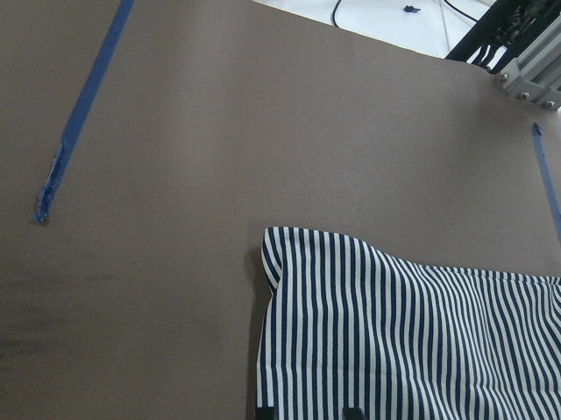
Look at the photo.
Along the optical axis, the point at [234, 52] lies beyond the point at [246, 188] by 0.06 metres.
